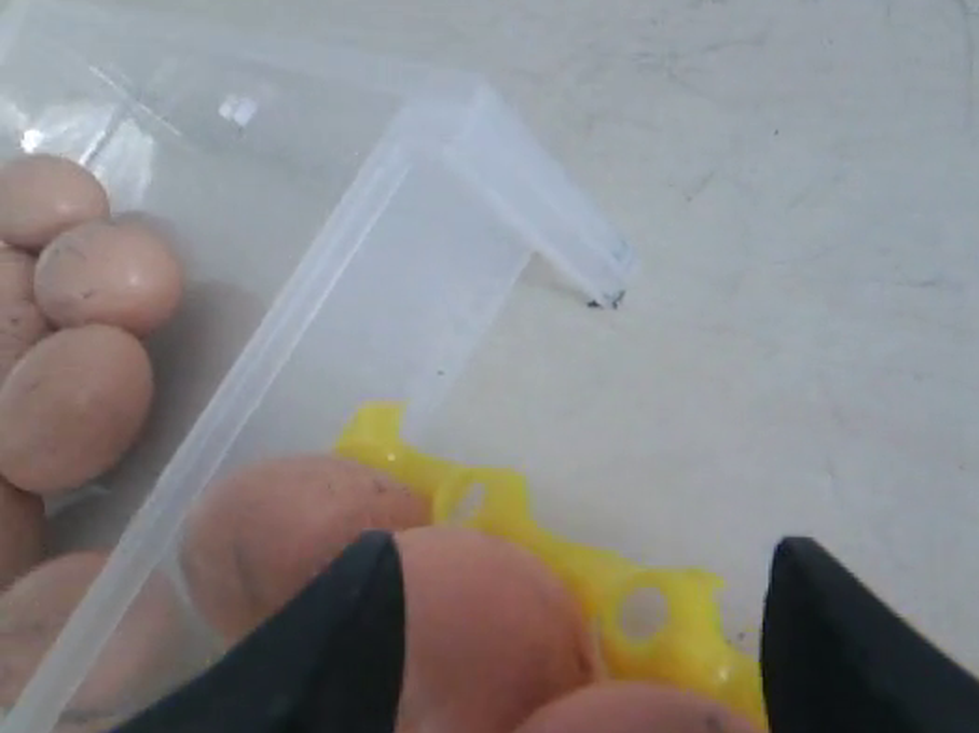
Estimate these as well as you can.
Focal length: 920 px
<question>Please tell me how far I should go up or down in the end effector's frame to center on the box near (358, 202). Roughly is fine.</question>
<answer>31 mm up</answer>
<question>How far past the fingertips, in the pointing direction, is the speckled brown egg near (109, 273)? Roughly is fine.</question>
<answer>207 mm</answer>
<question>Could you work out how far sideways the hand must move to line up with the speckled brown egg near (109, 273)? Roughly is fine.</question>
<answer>162 mm left</answer>
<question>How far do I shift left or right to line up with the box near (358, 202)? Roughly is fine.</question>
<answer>52 mm left</answer>
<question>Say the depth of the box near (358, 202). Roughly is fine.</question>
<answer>212 mm</answer>
